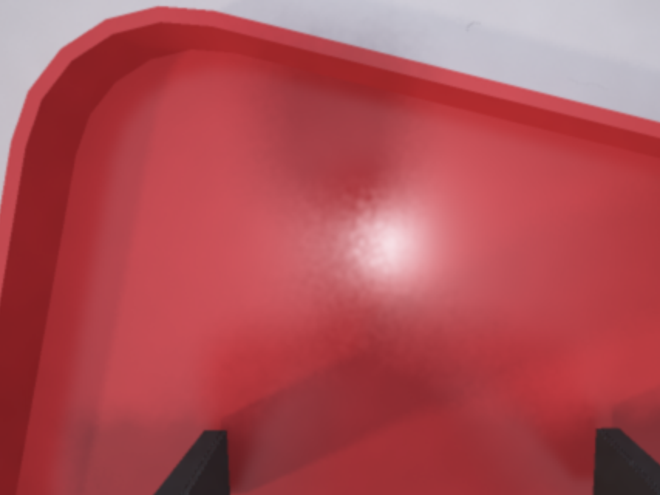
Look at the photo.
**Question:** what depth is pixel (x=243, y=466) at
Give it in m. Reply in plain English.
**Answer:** Pixel (x=243, y=466) has a depth from the camera of 0.151 meters.

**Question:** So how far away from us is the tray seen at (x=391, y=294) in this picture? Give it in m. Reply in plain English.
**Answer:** The distance between the lens and the tray seen at (x=391, y=294) is 0.143 meters.

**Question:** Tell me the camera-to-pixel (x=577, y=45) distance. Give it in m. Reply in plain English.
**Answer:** Measured from the camera, pixel (x=577, y=45) is 0.136 meters away.

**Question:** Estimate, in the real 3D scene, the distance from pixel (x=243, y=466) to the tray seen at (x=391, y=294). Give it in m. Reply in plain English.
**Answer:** A string stretched from pixel (x=243, y=466) to the tray seen at (x=391, y=294) would measure 0.069 meters.

